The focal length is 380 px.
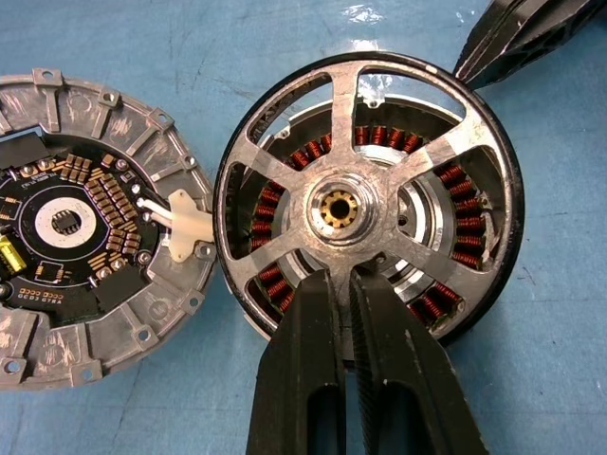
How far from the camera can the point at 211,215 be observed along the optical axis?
12.8 cm

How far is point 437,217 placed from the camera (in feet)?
0.39

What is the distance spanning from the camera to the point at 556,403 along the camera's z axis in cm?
12.2

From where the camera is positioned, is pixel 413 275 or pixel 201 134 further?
pixel 201 134

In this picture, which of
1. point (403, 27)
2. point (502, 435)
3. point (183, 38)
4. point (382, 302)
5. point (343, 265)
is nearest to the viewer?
point (382, 302)

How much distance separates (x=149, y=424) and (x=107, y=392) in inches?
0.99

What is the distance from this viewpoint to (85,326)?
107 millimetres

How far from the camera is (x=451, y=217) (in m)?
0.12

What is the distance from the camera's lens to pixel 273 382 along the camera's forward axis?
6.3cm

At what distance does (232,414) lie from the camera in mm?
149

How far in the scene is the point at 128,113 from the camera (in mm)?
126

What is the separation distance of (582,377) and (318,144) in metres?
0.12

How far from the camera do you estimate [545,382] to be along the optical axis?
12.4 cm

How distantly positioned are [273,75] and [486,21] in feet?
0.33

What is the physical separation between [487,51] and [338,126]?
0.08 meters

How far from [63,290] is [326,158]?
0.286 feet

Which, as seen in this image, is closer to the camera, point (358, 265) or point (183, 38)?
point (358, 265)

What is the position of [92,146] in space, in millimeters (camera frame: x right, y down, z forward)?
(-71, -28, 122)

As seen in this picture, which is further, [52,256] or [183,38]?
[183,38]

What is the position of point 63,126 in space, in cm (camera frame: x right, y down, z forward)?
(-7.7, -3.3, 11.6)

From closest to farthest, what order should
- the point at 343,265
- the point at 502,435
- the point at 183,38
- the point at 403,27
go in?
the point at 343,265
the point at 502,435
the point at 403,27
the point at 183,38

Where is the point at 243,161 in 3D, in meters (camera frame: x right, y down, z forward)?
(-0.019, -0.021, 0.113)

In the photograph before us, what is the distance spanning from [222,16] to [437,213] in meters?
0.18
